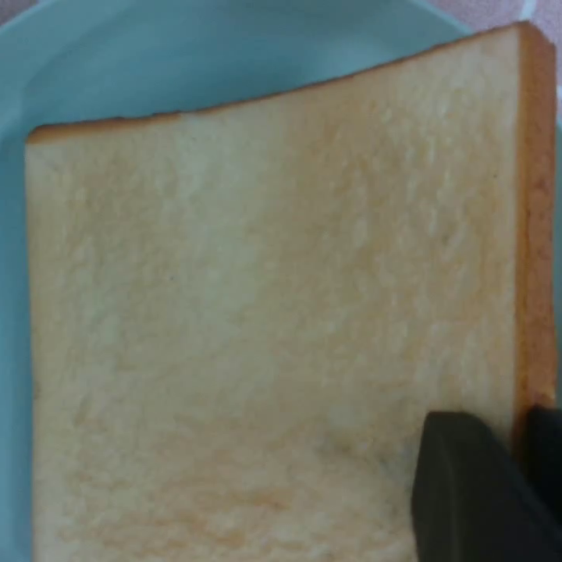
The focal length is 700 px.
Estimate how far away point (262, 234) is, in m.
0.139
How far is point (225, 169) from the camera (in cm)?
14.1
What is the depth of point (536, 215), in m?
0.114
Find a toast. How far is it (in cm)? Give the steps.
Position in the image: (291, 295)
Opposite edges: (31, 301), (551, 290)
Size in the image = √((551 - 31)² + (301 - 290)²) = 520 px
True size ≈ 10.8 cm
Distance from the camera = focal length · true size / size in the image = 700 · 10.8 / 520 = 14.5 cm
